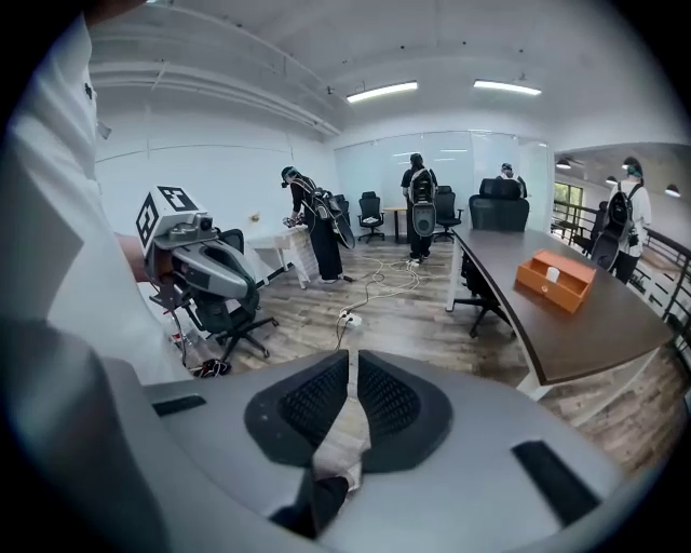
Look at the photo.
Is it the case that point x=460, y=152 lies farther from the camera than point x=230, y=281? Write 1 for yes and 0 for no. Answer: 1
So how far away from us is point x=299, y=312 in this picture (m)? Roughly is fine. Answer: The camera is separated from point x=299, y=312 by 1.7 metres.
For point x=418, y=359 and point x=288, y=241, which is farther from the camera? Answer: Of point x=418, y=359 and point x=288, y=241, the camera is farther from point x=288, y=241.
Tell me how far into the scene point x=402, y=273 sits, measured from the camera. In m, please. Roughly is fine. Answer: The depth of point x=402, y=273 is 2.2 metres.
